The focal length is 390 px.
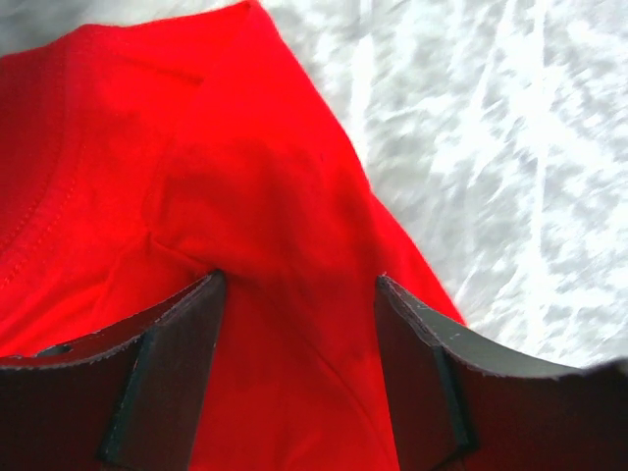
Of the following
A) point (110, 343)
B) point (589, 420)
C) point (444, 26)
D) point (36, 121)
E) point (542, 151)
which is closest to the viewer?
point (589, 420)

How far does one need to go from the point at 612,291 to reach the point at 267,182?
0.226 meters

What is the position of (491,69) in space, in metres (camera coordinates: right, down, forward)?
(0.087, -0.082, 0.184)

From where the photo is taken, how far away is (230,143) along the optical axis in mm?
146

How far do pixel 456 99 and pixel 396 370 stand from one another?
13.2cm

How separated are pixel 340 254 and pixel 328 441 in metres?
0.082

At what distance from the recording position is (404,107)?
17.2 cm

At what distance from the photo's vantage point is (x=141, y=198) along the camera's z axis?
141 mm

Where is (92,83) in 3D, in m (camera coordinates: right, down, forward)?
(-0.077, -0.054, 0.133)

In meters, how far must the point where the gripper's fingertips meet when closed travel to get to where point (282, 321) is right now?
0.021

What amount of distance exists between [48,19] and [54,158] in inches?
1.79

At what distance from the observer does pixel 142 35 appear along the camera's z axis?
13.5cm

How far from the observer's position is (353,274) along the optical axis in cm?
16.7

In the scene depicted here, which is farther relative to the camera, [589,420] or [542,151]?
[542,151]

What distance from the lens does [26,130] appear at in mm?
126

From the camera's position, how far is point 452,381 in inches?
2.61

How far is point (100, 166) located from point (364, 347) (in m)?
0.129

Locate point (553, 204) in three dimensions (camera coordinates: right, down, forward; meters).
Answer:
(0.133, -0.018, 0.209)

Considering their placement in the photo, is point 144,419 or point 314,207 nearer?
point 144,419

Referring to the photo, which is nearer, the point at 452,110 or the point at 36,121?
the point at 36,121

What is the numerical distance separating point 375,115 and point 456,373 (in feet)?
0.422

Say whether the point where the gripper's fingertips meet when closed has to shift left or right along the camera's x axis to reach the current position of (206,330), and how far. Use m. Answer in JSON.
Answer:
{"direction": "left", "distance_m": 0.029}

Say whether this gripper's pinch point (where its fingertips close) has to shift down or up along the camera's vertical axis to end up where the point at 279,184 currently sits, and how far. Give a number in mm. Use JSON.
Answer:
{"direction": "up", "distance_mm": 38}

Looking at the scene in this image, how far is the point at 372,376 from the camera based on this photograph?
0.172 metres

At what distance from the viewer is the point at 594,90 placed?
0.208m

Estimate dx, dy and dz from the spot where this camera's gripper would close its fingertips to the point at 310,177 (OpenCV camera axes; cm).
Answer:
(0.5, -4.2, 0.7)

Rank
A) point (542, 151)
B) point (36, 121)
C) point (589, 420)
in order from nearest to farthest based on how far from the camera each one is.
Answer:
point (589, 420) → point (36, 121) → point (542, 151)
